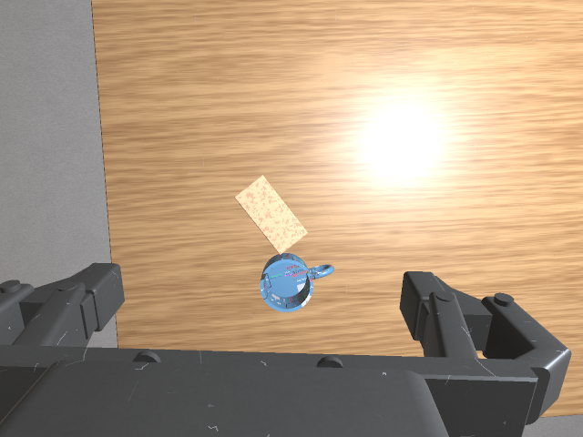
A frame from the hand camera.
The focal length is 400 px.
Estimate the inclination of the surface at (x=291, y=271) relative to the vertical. about 90°
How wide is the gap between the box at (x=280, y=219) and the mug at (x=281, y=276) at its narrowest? about 25 millimeters
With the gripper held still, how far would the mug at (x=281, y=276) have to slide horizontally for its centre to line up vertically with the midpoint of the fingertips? about 109 millimeters
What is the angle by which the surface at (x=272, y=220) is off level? about 0°
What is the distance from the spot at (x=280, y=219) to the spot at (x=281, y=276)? about 206 millimeters
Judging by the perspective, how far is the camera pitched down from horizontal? about 86°
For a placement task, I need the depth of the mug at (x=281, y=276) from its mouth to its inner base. about 65 millimeters
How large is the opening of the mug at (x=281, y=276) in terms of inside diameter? about 70 millimeters
